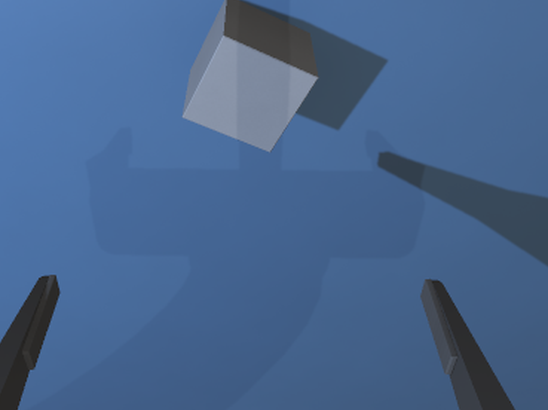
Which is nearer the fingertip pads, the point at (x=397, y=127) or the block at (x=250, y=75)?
block at (x=250, y=75)
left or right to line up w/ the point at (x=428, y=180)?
right
